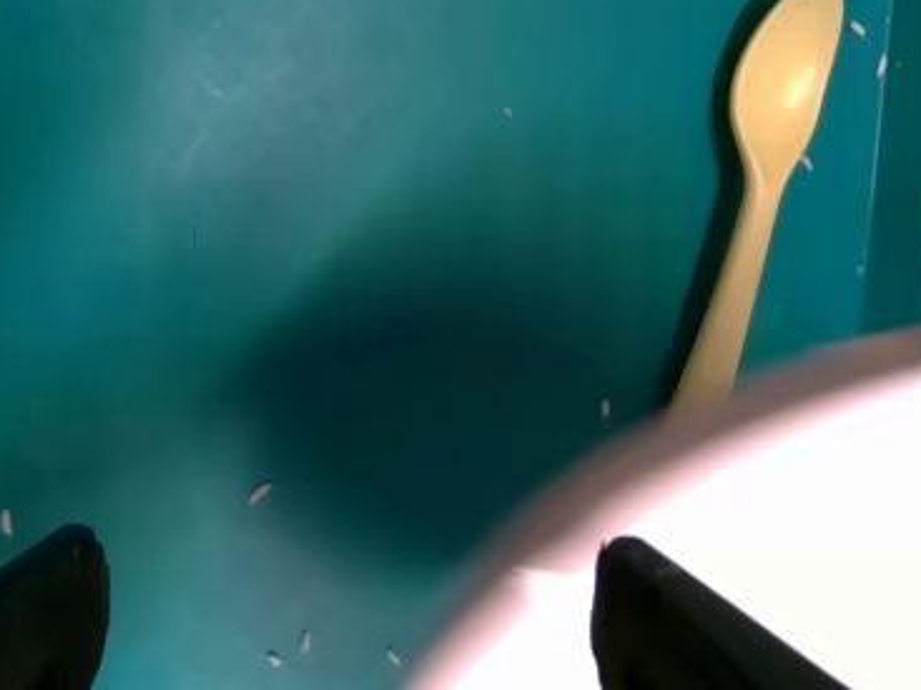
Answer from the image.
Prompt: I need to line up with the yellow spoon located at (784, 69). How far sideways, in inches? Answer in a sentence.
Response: To be in line with the yellow spoon located at (784, 69), the fingertips should slide 5 in to the right.

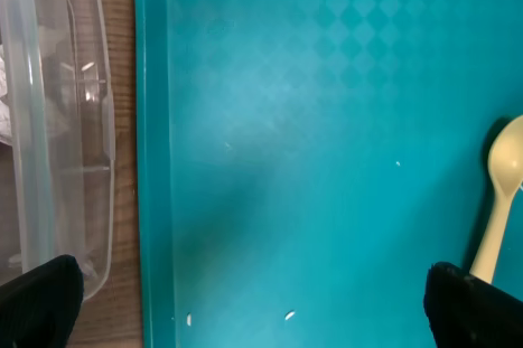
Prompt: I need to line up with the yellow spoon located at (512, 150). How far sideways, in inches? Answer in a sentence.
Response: To be in line with the yellow spoon located at (512, 150), the fingertips should slide 7 in to the right.

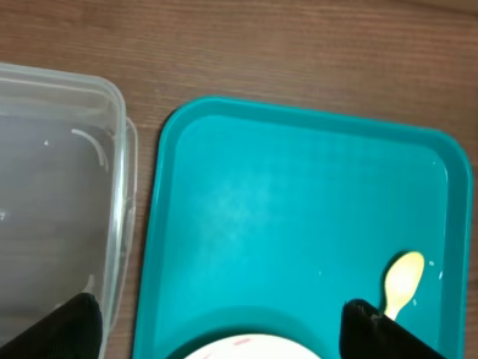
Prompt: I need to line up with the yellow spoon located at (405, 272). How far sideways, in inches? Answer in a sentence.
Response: To be in line with the yellow spoon located at (405, 272), the fingertips should slide 7 in to the right.

